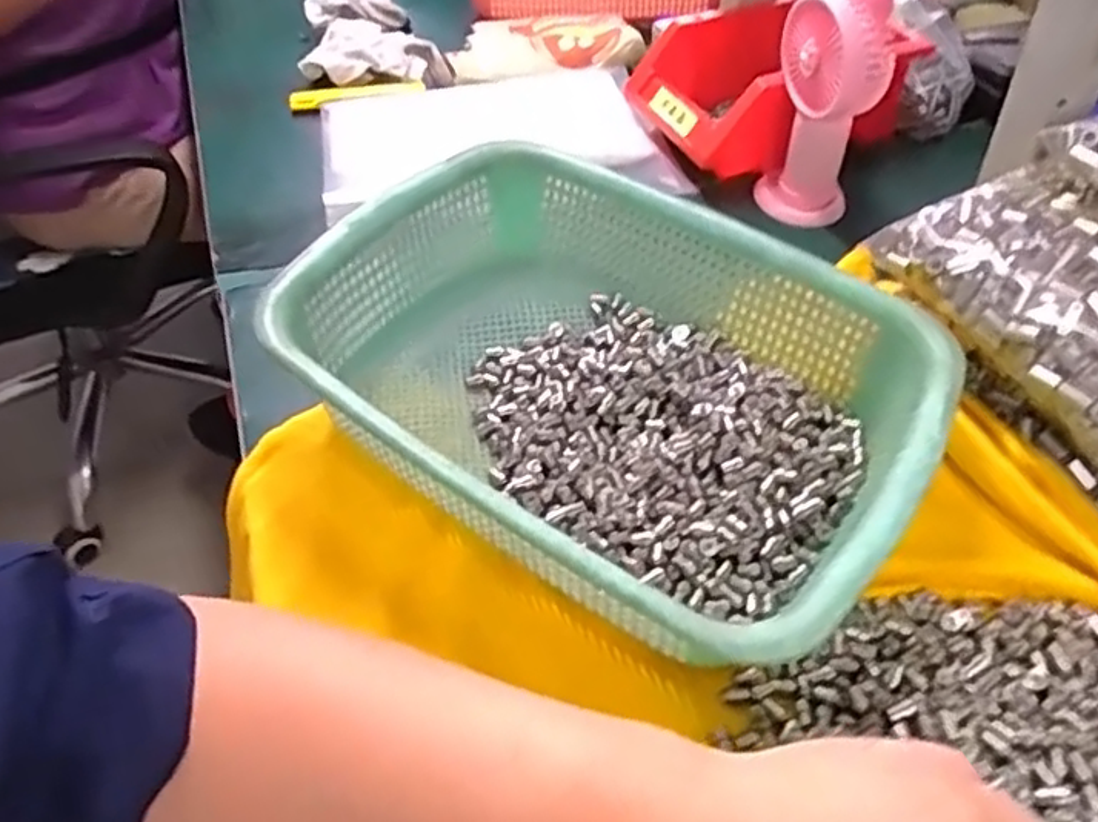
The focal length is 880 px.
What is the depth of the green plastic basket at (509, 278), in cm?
43.1
